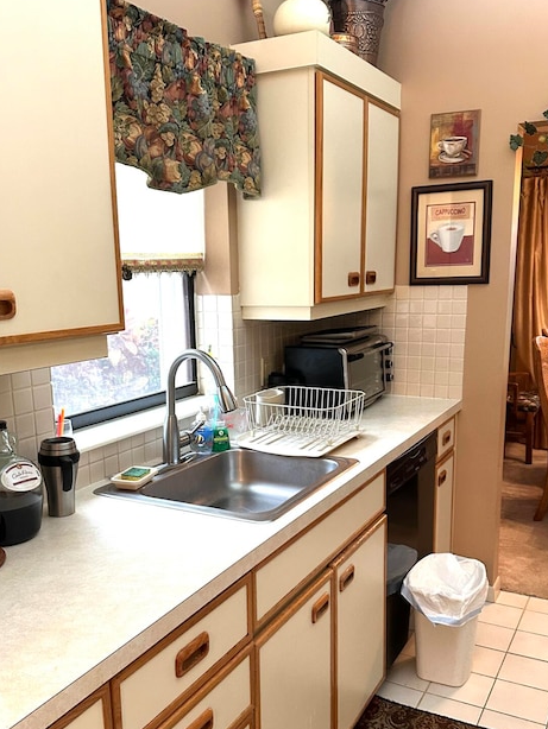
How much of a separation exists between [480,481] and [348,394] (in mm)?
924

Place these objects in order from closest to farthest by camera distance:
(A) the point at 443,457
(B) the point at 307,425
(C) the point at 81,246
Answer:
(C) the point at 81,246 → (B) the point at 307,425 → (A) the point at 443,457

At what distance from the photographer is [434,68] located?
10.1 ft

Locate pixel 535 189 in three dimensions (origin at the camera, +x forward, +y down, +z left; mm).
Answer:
(5923, -1357, -2035)

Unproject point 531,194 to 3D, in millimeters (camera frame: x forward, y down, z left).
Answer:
(5948, -1326, -2017)

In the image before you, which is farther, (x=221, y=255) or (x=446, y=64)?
(x=446, y=64)

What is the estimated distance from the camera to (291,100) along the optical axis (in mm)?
2432

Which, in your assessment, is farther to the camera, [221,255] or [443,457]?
[443,457]

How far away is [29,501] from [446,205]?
7.28ft

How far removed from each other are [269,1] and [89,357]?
1.95m

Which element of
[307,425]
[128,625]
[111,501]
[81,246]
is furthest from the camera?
[307,425]

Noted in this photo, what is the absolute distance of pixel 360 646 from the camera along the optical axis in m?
2.21

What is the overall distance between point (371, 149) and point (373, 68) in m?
0.28

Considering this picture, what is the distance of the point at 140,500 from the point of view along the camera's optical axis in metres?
1.84

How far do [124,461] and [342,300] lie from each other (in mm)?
1048

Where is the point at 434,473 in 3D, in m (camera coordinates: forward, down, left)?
(2.88, 0.43, -0.63)

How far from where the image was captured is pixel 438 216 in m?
3.14

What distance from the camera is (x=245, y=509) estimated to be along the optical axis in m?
2.20

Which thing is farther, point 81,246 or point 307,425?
point 307,425

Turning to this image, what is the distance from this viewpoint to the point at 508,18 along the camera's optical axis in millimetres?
2931

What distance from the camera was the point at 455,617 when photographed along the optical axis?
7.97ft

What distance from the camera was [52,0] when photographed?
1381mm

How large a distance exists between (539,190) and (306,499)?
191 inches
